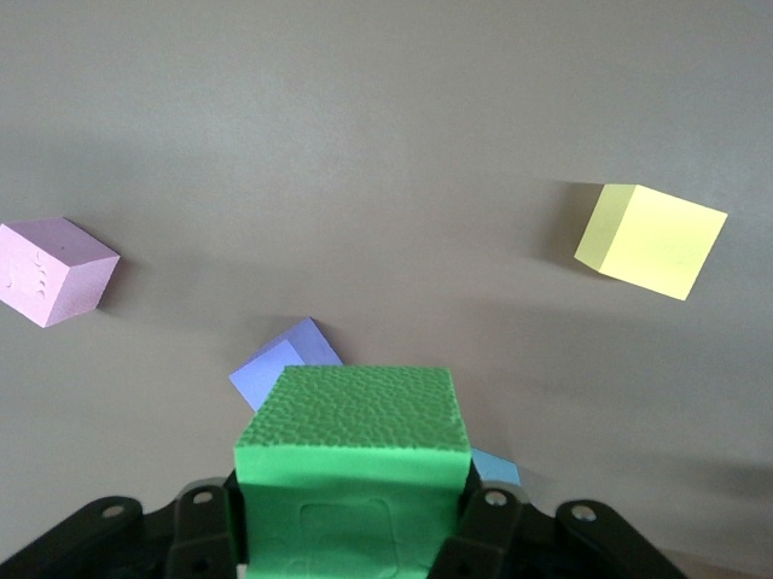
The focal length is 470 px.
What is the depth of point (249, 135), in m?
0.38
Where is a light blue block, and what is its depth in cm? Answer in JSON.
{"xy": [492, 467], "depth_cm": 40.1}
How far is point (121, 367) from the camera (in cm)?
44.2
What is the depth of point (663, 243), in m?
0.30
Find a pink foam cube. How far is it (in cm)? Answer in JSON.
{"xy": [57, 268], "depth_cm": 35.9}
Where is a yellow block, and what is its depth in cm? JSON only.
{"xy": [647, 238], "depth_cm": 30.1}
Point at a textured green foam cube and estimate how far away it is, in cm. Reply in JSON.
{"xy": [353, 455], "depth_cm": 11.6}
